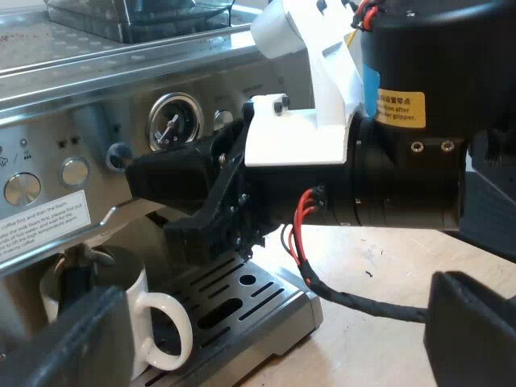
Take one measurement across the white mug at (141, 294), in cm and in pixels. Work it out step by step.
Physical span ≈ 10.7 cm
Edge pixels: (126, 250), (168, 370)
Span in pixels = √((168 - 126)² + (370 - 250)²) = 127 px
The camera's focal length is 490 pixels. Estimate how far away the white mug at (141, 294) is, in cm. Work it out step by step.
Depth = focal length × physical span / span in pixels = 490 × 10.7 / 127 = 41.3 cm
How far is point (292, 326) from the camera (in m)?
0.502
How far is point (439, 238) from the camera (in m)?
0.718
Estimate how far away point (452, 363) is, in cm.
10.7
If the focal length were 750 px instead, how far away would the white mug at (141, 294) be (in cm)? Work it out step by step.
Depth = focal length × physical span / span in pixels = 750 × 10.7 / 127 = 63.2 cm
